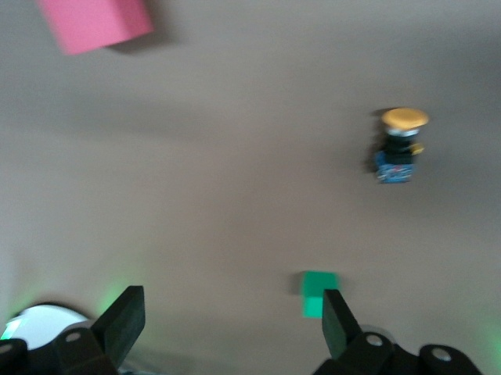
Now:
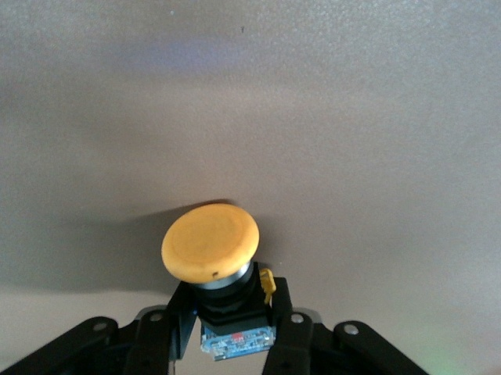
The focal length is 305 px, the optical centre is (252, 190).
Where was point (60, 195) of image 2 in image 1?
[340, 97]
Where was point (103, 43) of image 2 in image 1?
[382, 42]
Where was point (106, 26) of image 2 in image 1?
[385, 37]
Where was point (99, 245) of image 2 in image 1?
[342, 122]
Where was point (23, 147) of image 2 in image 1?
[339, 76]
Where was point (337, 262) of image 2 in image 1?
[439, 151]
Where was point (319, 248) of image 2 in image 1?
[433, 140]
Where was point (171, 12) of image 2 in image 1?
[407, 34]
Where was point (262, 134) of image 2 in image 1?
[423, 80]
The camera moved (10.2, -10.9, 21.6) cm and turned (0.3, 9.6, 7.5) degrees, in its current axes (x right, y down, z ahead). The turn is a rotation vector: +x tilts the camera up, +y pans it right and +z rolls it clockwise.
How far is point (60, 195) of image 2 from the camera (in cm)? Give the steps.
Same point in image 1: (340, 97)
Lens distortion: small
Without the rotation = (340, 97) rotated by (-0.3, -9.6, -7.5) degrees = (275, 94)
Disparity in x = 275 - 60 = 215 px
Pixels from centre = 275 - 252 = 23 px
Depth = (focal length * move right - pixels from centre * move ahead) / disparity = (305 * 10.2 - 23 * 21.6) / 215 = (3111 - 496.8) / 215 = 2614.2 / 215 = 12.2 cm
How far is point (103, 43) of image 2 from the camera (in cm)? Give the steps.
Same point in image 1: (382, 42)
Lens distortion: small
Without the rotation = (382, 42) rotated by (-0.3, -9.6, -7.5) degrees = (306, 40)
Disparity in x = 306 - 103 = 203 px
Pixels from centre = 306 - 252 = 54 px
Depth = (focal length * move right - pixels from centre * move ahead) / disparity = (305 * 10.2 - 54 * 21.6) / 203 = (3111 - 1166.4) / 203 = 1944.6 / 203 = 9.6 cm
